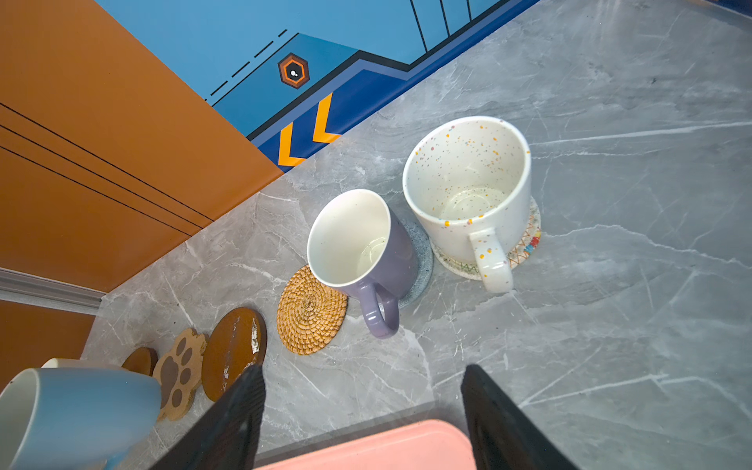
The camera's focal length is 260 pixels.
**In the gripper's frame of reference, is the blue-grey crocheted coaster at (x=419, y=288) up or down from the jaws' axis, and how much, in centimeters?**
You'd move 8.7 cm down.

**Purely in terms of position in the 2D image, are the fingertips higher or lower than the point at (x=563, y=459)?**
In the 2D image, the fingertips appear higher than the point at (x=563, y=459).

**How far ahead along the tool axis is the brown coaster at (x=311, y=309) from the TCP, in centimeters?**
Approximately 18.8 cm.

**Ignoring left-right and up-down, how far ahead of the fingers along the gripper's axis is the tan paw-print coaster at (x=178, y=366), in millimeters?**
207 mm along the approach axis.

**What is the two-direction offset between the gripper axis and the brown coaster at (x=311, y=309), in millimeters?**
Aligning the claw with the brown coaster at (x=311, y=309) in the gripper's own frame takes 65 mm to the left and 144 mm down.

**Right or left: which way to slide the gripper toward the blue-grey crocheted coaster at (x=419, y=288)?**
It's right for the blue-grey crocheted coaster at (x=419, y=288).

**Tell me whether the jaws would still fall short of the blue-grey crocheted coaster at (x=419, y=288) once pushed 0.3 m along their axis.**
No.

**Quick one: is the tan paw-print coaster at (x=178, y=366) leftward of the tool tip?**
Yes.

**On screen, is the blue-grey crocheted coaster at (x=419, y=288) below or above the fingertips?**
In the picture, the blue-grey crocheted coaster at (x=419, y=288) is above the fingertips.

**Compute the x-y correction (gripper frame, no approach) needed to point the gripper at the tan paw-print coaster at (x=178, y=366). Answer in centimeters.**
Shift 27.9 cm to the left and 26.5 cm down.

